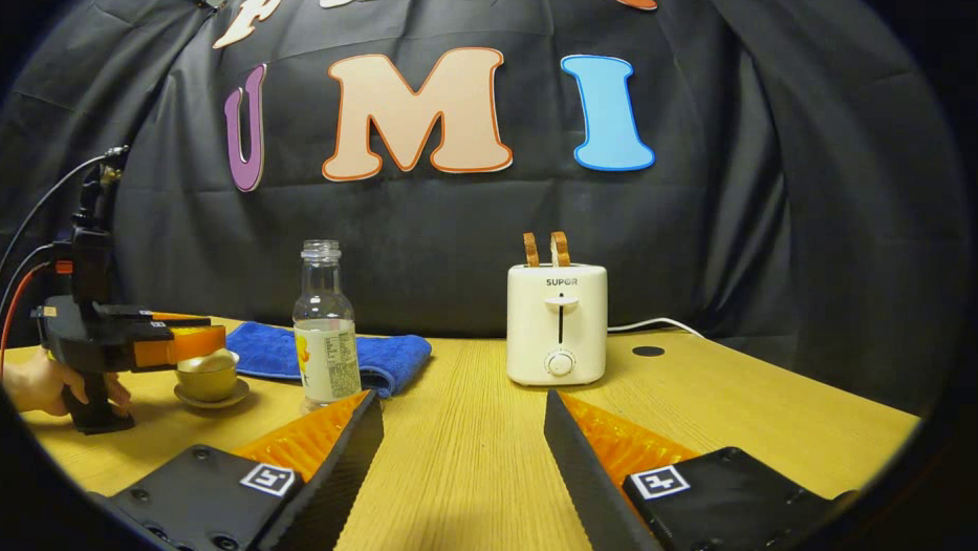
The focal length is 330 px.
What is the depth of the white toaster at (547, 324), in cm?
43.6
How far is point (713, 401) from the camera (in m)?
0.291
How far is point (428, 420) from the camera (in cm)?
32.7
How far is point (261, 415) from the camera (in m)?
0.284
